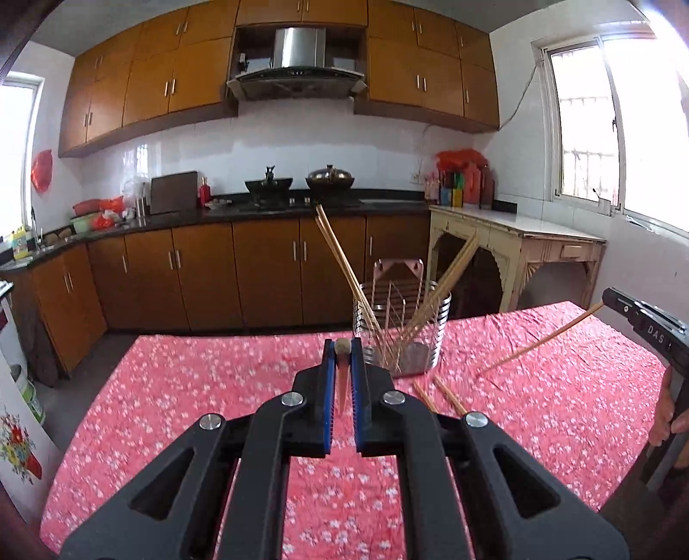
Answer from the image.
Estimate how far from the lens the spot at x=318, y=200 is.
[1] 3.54 metres [2] 7.79 metres [3] 0.73 metres [4] 1.61 metres
[4]
What's the 3D distance the spot at x=153, y=96 to the spot at x=410, y=100?
[1] 0.42 metres [2] 0.85 metres [3] 1.71 metres
[3]
Estimate the distance from the camera to the spot at x=148, y=315.
[1] 2.35 metres [2] 0.82 metres [3] 1.39 metres [4] 0.49 metres
[3]
How far is the spot at x=410, y=100 from me, looking through this camera?
[1] 0.55 metres [2] 1.43 metres [3] 0.89 metres
[2]
